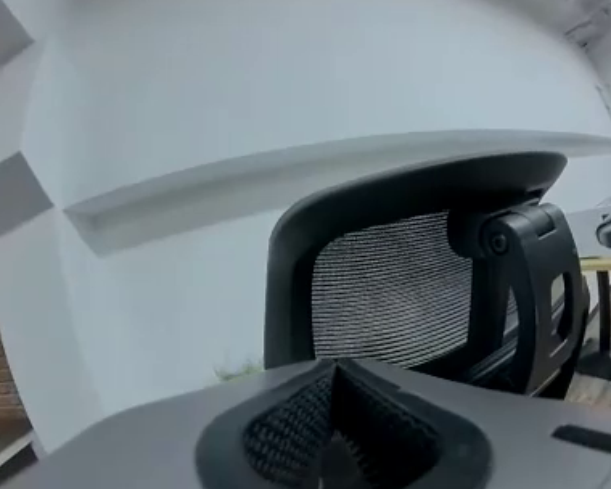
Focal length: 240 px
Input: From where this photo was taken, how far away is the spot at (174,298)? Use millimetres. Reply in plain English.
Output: It's roughly 816 millimetres from the lens.
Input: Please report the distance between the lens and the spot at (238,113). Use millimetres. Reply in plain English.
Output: It's about 752 millimetres away.
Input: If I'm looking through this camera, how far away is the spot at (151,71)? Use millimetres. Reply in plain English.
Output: About 714 millimetres.
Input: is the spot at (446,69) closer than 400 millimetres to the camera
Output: No.
